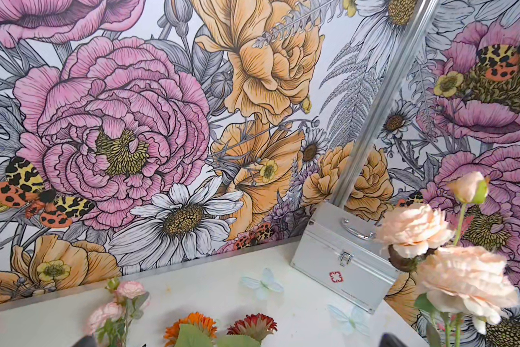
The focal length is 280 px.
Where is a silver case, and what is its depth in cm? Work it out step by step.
Position in the image: (331, 250)
Endpoints: (329, 288), (369, 222)
Apparent size = √((369 - 329)² + (288 - 222)²) = 77 px
True size ≈ 21.7 cm
Distance from the camera = focal length · true size / apparent size = 280 · 21.7 / 77 = 78.9 cm
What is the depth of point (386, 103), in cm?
83.6
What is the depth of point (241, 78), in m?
0.59
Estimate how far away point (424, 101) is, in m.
0.76
